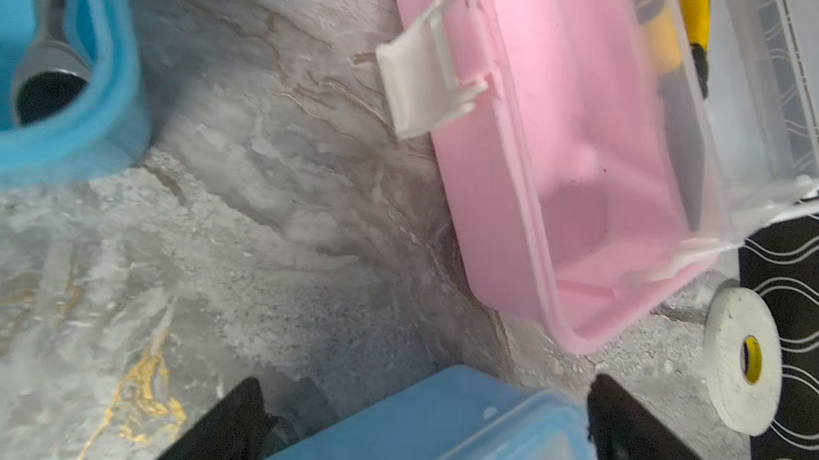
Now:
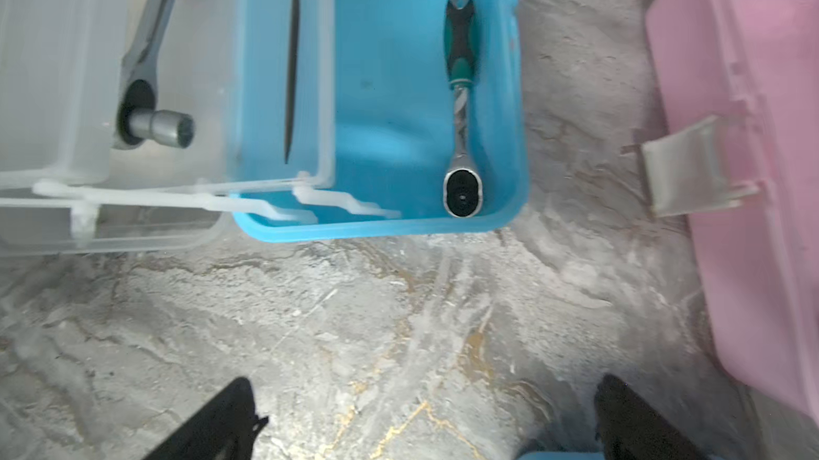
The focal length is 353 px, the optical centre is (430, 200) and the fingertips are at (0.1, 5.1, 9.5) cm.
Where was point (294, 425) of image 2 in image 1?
out of view
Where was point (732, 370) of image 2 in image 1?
[483, 298]
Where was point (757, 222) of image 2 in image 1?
[489, 124]
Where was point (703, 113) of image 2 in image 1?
out of view
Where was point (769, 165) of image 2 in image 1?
[494, 49]
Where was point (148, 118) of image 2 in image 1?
out of view
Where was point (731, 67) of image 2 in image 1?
out of view
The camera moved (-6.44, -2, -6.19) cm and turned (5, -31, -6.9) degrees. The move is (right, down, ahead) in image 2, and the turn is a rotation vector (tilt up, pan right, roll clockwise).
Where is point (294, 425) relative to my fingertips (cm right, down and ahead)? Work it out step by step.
In image 1: out of view, so can't triangulate
Depth by eye ≈ 23.0 cm
Right of the camera ≈ -8.9 cm
Down from the camera ≈ 13.7 cm
Offset = (right, down, depth) - fingertips = (-8.9, 13.7, 23.0) - (0.1, 5.1, 9.5) = (-9.0, 8.6, 13.5) cm
Between the fingers? no
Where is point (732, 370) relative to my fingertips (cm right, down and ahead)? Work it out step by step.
In image 1: (483, 298)
Lens distortion: small
Corrected for the turn = (483, 298) rotated by (-5, 31, 6.9) degrees = (707, 387)
Disparity in x = 707 - 732 = -25 px
Pixels from centre = 707 - 430 = 277 px
Depth = (focal length × move right - pixels from centre × move ahead) / disparity = (353 × (-6.44) - 277 × (-6.19)) / (-25) = (-2273.32 - (-1714.63)) / (-25) = -558.69 / (-25) = 22.3 cm
Right of the camera ≈ 19.2 cm
Down from the camera ≈ 10.1 cm
Offset = (right, down, depth) - fingertips = (19.2, 10.1, 22.3) - (0.1, 5.1, 9.5) = (19.1, 5.0, 12.8) cm
Between the fingers? no
